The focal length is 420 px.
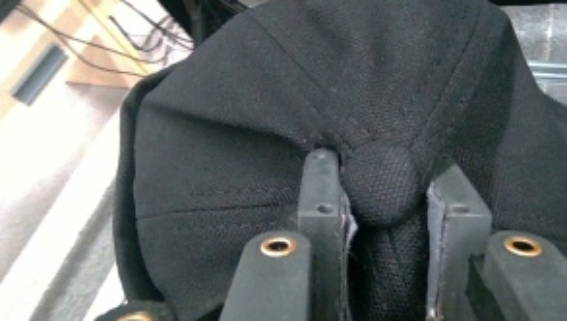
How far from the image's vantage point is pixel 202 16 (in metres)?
1.46

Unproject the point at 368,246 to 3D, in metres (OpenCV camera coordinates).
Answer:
(0.019, 0.020, 0.094)

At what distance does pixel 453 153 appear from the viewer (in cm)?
10.7

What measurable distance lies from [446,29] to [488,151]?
1.85 inches

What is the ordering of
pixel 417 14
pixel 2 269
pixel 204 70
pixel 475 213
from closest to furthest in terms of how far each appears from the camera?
pixel 475 213 → pixel 417 14 → pixel 204 70 → pixel 2 269

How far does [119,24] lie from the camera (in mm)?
1698

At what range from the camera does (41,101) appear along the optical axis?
4.668 feet

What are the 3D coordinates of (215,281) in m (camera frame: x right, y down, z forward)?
(-0.018, 0.033, 0.119)

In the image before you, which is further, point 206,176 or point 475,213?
point 206,176

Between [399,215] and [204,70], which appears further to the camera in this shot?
[204,70]

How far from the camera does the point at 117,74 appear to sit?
174.6 centimetres

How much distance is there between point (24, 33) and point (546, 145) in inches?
59.74

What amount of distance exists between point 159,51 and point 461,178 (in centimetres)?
193.3

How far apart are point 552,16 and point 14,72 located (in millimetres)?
1685

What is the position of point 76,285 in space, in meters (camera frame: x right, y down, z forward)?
(-0.637, 0.389, 1.389)

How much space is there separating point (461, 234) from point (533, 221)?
35mm

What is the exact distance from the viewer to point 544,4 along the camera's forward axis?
1207 millimetres

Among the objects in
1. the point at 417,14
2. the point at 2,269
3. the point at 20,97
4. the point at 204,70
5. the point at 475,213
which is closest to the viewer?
the point at 475,213

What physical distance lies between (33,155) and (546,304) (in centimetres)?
202.9

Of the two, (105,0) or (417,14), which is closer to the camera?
(417,14)

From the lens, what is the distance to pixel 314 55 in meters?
0.14

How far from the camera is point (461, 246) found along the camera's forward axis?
0.08 meters

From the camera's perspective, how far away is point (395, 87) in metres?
0.12
